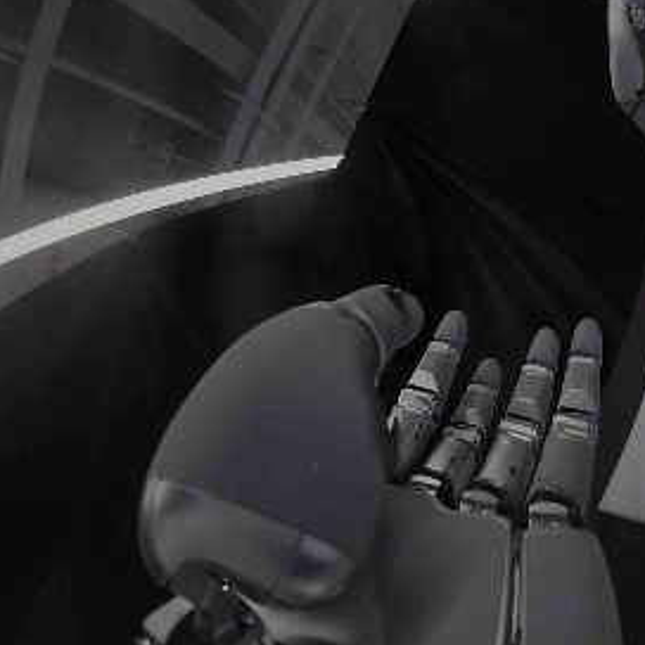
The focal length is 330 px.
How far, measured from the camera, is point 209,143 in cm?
239.1

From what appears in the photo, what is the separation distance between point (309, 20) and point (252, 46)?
55.0cm

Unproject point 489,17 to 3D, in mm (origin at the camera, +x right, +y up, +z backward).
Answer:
(725, 1068, -1051)

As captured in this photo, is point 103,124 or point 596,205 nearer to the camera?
point 596,205

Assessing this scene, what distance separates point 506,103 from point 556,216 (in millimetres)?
443

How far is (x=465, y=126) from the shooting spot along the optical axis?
1208 mm

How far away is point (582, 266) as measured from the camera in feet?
3.145

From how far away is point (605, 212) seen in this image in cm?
89.2

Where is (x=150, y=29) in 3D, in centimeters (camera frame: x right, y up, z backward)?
(-114.5, 148.6, -159.6)

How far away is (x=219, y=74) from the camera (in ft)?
6.958

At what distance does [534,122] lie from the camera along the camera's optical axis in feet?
3.384

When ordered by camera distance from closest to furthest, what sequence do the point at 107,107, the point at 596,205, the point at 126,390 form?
1. the point at 126,390
2. the point at 596,205
3. the point at 107,107

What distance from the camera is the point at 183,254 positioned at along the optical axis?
927 mm

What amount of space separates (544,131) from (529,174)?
0.524 feet

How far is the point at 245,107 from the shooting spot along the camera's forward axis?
2.429 metres

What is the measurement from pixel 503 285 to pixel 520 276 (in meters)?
0.077

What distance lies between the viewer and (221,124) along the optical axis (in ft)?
7.761

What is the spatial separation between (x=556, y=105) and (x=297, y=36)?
2.167 metres

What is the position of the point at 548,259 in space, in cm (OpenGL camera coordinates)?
(83.1, 17.5, -100.4)

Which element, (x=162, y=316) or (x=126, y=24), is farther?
(x=126, y=24)

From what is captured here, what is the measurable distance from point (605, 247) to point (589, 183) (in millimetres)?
207

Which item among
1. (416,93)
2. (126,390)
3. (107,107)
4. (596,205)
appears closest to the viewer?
(126,390)

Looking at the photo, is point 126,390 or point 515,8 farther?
point 515,8
